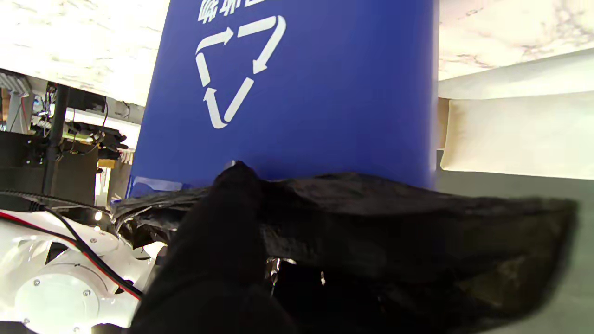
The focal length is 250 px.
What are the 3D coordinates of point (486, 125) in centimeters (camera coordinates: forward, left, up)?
(47.5, -36.8, 9.9)

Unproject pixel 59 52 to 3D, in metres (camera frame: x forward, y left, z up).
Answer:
(0.520, 0.485, 0.262)

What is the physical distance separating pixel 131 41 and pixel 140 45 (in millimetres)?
14

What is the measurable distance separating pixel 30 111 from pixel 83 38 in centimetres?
171.8

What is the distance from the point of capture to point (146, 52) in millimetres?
473

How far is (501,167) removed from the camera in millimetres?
449

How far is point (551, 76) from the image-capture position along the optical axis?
39.8 cm

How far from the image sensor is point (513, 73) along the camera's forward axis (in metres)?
0.423

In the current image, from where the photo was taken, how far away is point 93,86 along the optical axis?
0.731 m

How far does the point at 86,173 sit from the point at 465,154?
1.429 m

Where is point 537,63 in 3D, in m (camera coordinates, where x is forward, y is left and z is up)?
(0.396, -0.392, 0.182)

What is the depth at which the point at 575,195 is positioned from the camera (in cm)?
37.9

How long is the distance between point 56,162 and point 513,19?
4.343ft

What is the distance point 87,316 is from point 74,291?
0.032 meters

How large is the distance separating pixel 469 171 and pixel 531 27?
27.2 centimetres

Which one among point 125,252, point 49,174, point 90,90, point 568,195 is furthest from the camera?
point 49,174

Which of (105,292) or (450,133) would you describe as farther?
(450,133)

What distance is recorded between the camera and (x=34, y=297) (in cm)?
24.1

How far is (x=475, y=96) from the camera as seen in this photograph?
48.8cm

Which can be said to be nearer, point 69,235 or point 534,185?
point 69,235

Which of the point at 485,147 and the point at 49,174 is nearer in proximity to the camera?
the point at 485,147

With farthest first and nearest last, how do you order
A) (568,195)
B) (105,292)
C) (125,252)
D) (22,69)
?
(22,69) → (568,195) → (125,252) → (105,292)

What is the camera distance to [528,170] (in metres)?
0.422
